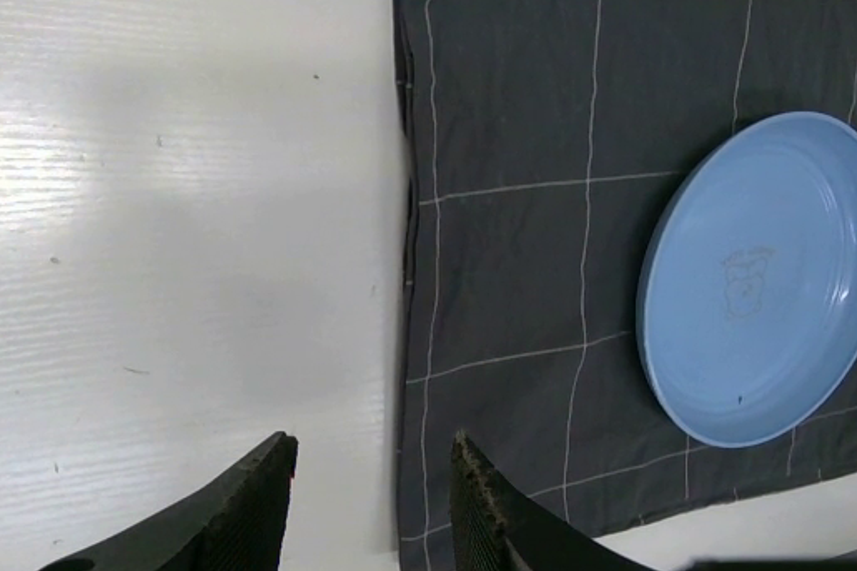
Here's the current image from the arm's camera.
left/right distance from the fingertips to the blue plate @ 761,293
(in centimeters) 23.9cm right
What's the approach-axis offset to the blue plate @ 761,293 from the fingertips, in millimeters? 220mm
